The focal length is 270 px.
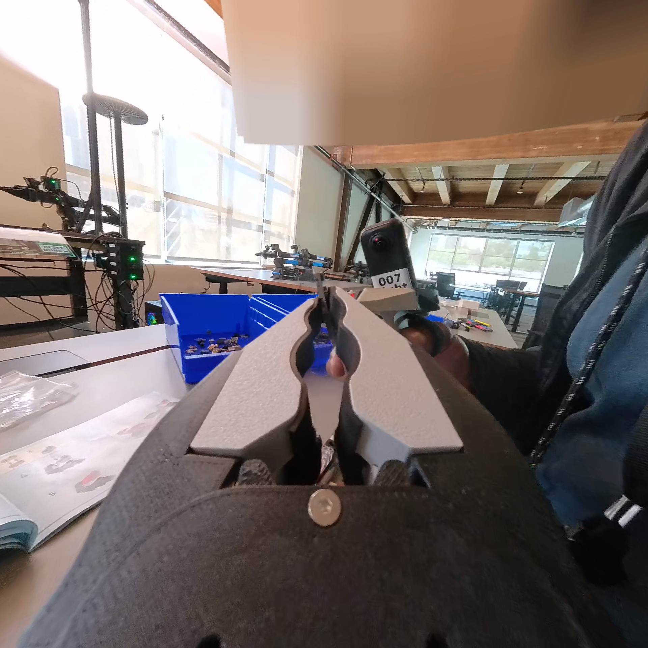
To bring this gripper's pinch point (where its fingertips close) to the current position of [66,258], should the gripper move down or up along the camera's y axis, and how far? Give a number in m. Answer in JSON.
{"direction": "up", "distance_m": 0.264}

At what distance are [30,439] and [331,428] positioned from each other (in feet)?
1.112

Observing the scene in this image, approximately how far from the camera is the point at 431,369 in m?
0.086

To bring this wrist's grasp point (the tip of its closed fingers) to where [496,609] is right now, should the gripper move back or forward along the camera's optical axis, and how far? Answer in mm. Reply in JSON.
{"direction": "back", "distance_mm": 113}

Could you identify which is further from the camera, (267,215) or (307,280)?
(267,215)

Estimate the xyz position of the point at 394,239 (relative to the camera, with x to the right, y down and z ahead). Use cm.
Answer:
(7.1, -8.5, 27.3)

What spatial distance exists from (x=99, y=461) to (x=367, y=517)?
1.121ft

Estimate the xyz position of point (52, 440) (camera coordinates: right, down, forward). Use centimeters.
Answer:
(-29.2, 12.6, 29.2)

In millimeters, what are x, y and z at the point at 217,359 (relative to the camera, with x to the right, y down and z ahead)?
(-175, 58, 445)

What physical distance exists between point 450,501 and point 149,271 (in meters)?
3.228

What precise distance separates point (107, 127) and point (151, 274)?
1.226 metres

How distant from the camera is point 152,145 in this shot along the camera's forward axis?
2571 mm

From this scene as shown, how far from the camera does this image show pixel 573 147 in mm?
3675

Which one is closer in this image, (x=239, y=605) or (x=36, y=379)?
(x=239, y=605)

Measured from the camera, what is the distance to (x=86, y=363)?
47.8 cm

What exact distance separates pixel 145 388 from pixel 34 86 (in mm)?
2723

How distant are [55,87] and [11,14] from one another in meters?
0.339

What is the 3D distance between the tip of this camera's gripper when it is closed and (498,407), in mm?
266

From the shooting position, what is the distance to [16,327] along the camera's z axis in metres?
1.615

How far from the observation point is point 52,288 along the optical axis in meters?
1.750

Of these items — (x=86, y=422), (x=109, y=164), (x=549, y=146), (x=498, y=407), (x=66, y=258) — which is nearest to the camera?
(x=498, y=407)

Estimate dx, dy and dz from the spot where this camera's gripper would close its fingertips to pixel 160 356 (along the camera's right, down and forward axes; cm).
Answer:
(-32.2, 8.0, 38.4)

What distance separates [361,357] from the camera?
0.297 feet

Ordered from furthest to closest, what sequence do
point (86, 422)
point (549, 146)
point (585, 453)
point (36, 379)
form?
point (549, 146) > point (36, 379) > point (86, 422) > point (585, 453)

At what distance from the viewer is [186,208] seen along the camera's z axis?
299.9cm

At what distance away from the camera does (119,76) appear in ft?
7.232

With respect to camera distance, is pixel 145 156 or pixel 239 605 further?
pixel 145 156
